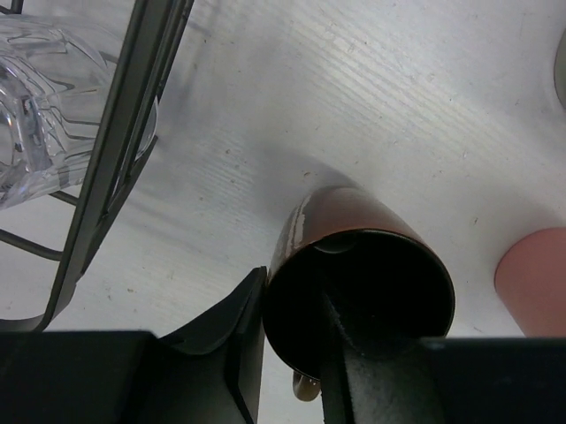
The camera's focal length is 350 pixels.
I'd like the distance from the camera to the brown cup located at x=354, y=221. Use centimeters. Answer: It's about 11.2 cm away.
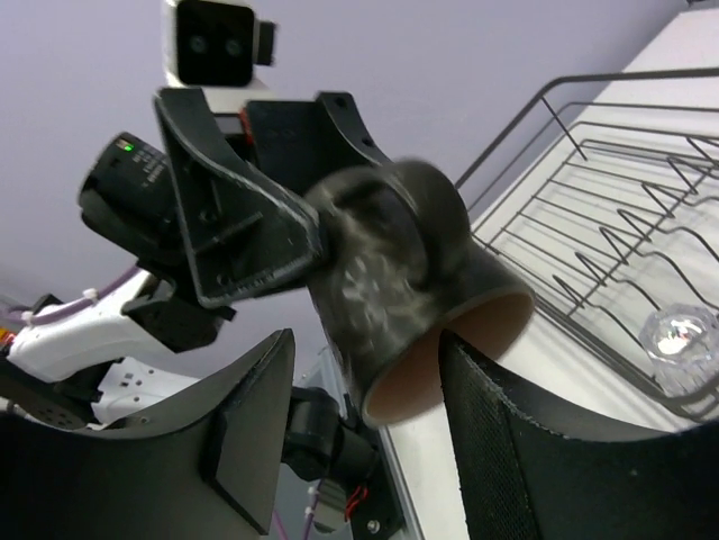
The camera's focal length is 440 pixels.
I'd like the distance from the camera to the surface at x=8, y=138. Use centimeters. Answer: It's about 57.1 cm away.
